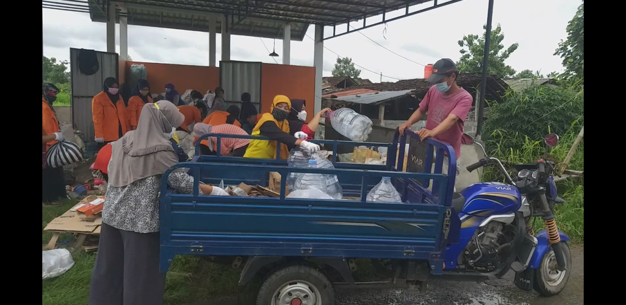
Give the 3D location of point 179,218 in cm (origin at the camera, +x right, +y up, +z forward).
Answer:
(-79, -39, 240)

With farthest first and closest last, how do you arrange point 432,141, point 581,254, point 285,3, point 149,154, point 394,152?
1. point 285,3
2. point 581,254
3. point 394,152
4. point 432,141
5. point 149,154

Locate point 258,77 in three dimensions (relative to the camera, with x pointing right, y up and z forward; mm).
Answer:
(-1264, 1736, 9445)

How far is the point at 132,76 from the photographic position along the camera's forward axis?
31.2 feet

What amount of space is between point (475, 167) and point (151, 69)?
871 centimetres

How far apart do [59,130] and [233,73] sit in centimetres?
467

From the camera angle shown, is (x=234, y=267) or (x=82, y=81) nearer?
(x=234, y=267)

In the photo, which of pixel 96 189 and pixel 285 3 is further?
pixel 285 3

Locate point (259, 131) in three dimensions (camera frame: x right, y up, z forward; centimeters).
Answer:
(-51, 19, 382)

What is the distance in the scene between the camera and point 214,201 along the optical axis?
2.42 m

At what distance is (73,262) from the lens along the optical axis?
3602 millimetres

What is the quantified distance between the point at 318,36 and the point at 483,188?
7.12 metres

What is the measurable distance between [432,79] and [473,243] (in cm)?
135

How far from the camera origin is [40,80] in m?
2.43

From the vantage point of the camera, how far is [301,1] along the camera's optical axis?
7.63 m

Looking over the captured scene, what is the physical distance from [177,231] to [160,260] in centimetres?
20

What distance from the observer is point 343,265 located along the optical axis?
8.85ft

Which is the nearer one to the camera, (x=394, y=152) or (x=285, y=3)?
(x=394, y=152)

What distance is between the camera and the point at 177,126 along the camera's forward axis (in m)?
2.65

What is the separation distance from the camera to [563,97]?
7383 mm

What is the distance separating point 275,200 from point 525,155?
5.77m

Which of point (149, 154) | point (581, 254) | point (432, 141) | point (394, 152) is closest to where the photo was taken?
point (149, 154)

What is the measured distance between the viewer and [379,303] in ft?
11.1
